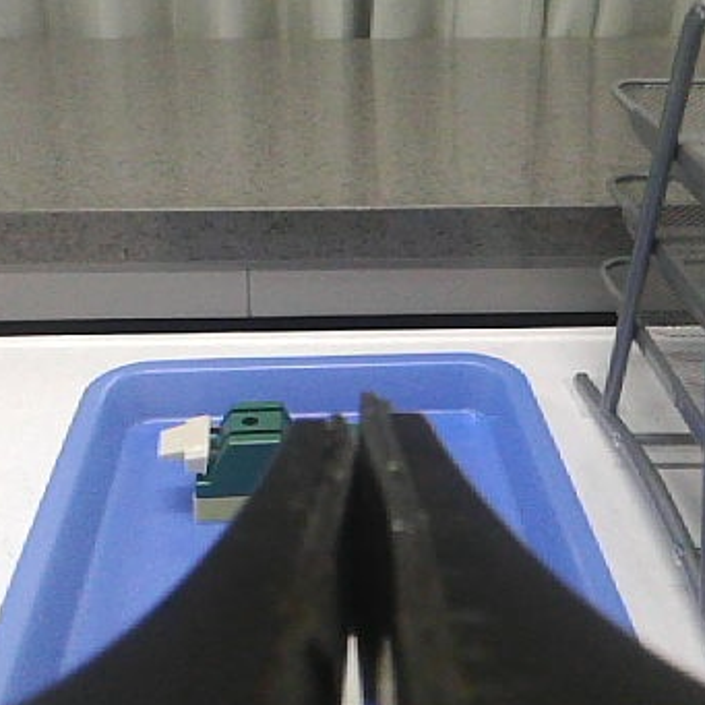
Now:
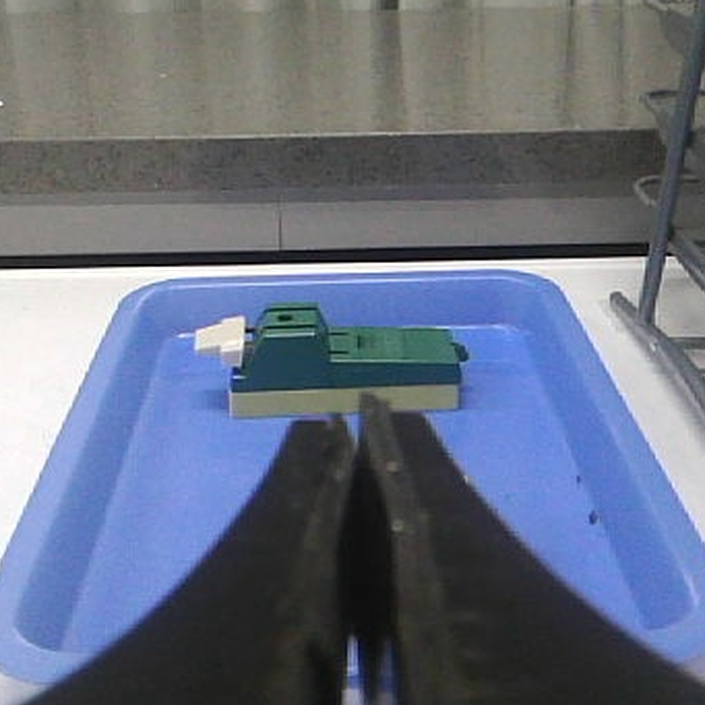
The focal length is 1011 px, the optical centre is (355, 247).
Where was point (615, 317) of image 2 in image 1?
[580, 400]
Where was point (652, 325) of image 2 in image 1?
[616, 417]
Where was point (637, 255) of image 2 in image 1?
[604, 325]
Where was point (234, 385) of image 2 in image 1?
[199, 491]
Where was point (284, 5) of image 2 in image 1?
[255, 32]
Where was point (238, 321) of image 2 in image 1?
[203, 421]
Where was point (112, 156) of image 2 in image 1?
[78, 226]
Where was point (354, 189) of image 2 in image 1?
[322, 259]
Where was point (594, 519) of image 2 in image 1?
hidden
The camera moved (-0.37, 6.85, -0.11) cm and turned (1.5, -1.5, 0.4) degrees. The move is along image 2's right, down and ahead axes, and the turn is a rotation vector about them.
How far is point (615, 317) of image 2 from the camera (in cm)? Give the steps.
Match in image 1: (580, 400)
Lens distortion: small
Corrected for the turn = (580, 400) rotated by (-1.5, 1.5, -0.4) degrees = (610, 427)
Parallax in y = 427 - 317 = 110 px
Pixels from centre = 427 - 247 = 180 px
Depth = (focal length * move down - pixels from centre * move ahead) / parallax = (1011 * 6.85 - 180 * (-0.11)) / 110 = (6925.35 - (-19.8)) / 110 = 6945.15 / 110 = 63.1 cm
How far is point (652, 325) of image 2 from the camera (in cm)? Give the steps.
Match in image 1: (616, 417)
Lens distortion: small
Corrected for the turn = (616, 417) rotated by (-1.5, 1.5, -0.4) degrees = (647, 444)
Parallax in y = 444 - 325 = 119 px
Pixels from centre = 444 - 247 = 197 px
Depth = (focal length * move down - pixels from centre * move ahead) / parallax = (1011 * 6.85 - 197 * (-0.11)) / 119 = (6925.35 - (-21.67)) / 119 = 6947.02 / 119 = 58.4 cm
